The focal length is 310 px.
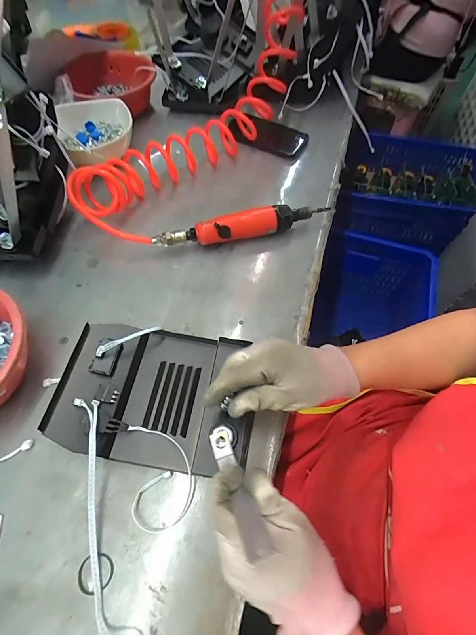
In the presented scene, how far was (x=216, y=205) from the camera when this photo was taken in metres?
0.570

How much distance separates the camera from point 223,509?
0.734 feet

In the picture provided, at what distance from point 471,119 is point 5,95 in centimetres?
193.1

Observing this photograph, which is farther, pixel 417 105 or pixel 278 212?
pixel 417 105

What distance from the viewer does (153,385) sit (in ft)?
1.217

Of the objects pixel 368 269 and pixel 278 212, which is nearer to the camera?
pixel 278 212

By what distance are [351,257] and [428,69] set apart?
0.756m

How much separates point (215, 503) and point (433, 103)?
6.591ft

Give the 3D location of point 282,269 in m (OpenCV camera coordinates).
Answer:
(0.066, -0.071, 0.460)

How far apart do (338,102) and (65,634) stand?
2.982 ft

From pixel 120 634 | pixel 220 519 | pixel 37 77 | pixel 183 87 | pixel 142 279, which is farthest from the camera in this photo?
pixel 183 87

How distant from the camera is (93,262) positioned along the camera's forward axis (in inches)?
18.65

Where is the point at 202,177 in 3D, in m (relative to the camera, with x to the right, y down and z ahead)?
(-0.065, -0.254, 0.565)

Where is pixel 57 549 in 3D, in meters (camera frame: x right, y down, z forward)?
(-0.175, 0.224, 0.300)

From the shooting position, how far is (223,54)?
702 millimetres

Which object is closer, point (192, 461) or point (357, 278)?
point (192, 461)

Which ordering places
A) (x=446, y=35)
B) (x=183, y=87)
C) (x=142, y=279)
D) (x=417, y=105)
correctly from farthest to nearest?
(x=417, y=105)
(x=446, y=35)
(x=183, y=87)
(x=142, y=279)

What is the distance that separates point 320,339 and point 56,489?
1.079 meters

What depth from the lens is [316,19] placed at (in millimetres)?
666

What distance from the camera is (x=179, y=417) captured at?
14.03 inches

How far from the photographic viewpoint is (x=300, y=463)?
1.438 feet

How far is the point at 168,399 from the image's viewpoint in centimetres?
36.6

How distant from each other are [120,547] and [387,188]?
1.355 m
